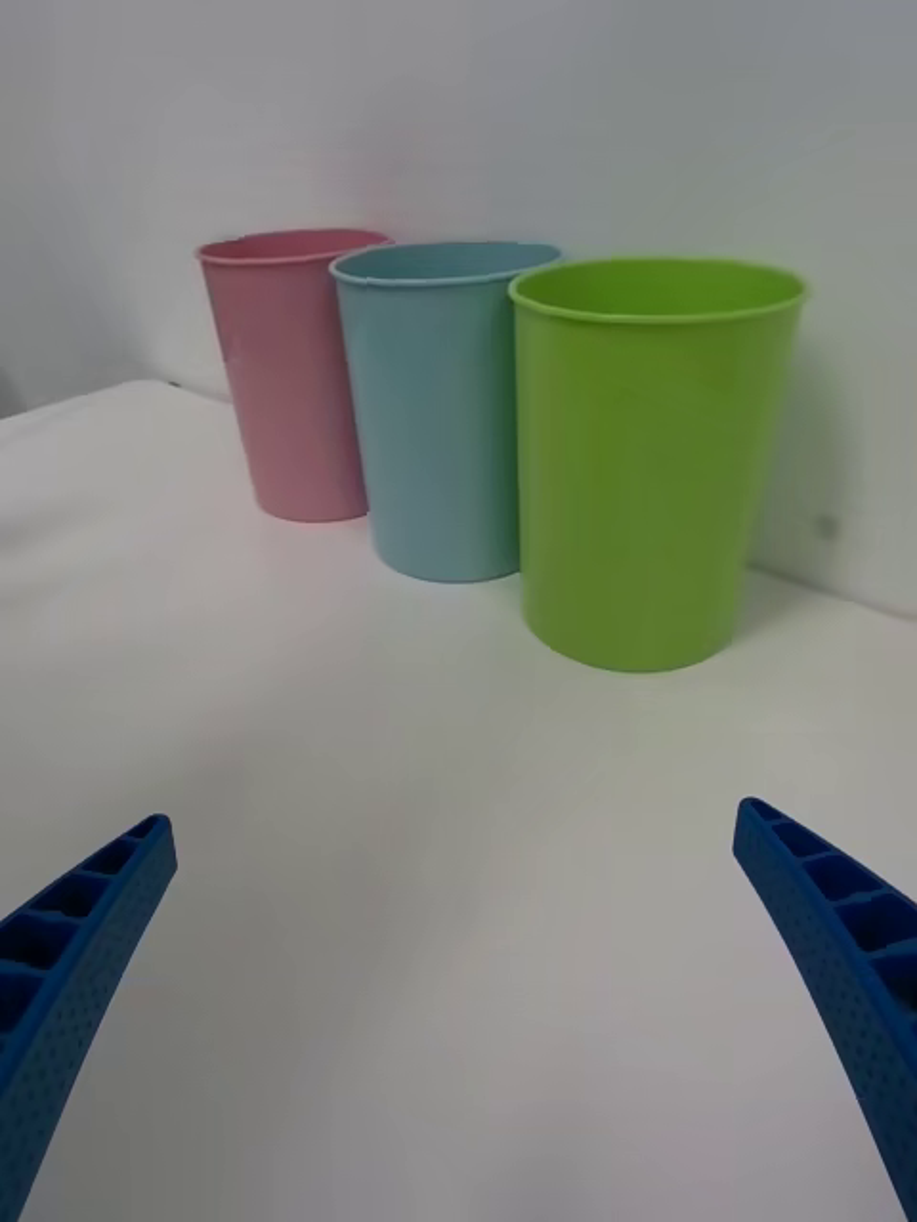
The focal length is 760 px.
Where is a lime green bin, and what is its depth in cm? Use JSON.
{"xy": [648, 426], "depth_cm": 39.4}
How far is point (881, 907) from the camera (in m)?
0.11
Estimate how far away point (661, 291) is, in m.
0.49
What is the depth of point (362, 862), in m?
0.38
